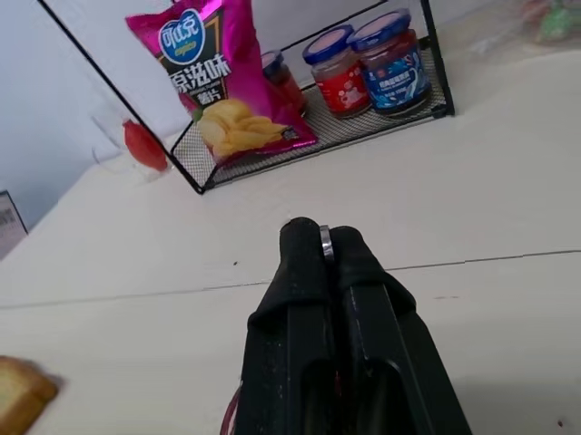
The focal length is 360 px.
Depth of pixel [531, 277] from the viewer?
18.9 cm or so.
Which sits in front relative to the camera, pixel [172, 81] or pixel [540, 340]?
Pixel [540, 340] is the nearer one.
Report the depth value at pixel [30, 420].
Approximately 29.7 cm.
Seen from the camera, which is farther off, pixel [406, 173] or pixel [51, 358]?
I'd go with pixel [51, 358].
